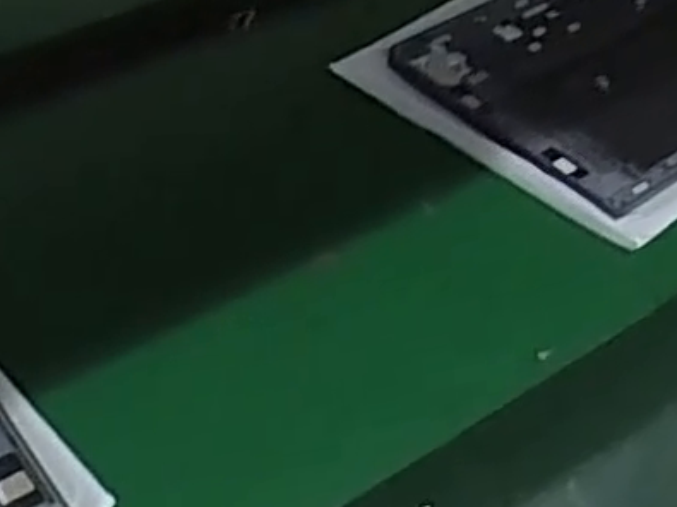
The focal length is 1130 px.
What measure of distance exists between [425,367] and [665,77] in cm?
25.5

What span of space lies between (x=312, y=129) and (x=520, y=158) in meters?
0.107

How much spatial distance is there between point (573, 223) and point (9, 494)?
289 millimetres

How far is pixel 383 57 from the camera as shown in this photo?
0.629 metres

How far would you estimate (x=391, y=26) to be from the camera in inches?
25.83

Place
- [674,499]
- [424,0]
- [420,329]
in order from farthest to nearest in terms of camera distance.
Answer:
1. [424,0]
2. [420,329]
3. [674,499]

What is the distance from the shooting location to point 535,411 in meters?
0.460

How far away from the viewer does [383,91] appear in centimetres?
60.8

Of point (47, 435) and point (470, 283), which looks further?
point (470, 283)

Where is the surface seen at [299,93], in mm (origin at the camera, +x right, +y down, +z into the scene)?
(-21, -84, 602)

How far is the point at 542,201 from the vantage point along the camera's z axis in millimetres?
563

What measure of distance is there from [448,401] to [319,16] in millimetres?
282

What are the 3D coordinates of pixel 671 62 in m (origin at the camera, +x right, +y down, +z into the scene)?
(0.189, -0.108, 0.651)

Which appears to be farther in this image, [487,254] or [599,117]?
[599,117]

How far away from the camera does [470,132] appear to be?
23.48 inches

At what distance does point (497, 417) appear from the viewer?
0.462m

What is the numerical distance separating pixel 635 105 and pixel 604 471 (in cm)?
25.1

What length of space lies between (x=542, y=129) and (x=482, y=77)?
0.049 metres

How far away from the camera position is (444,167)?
578mm

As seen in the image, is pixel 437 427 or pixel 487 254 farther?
pixel 487 254

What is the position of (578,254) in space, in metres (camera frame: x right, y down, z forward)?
(0.114, 0.000, 0.540)

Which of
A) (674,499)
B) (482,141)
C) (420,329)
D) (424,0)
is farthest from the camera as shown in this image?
(424,0)

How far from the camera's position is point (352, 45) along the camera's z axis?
0.636 metres
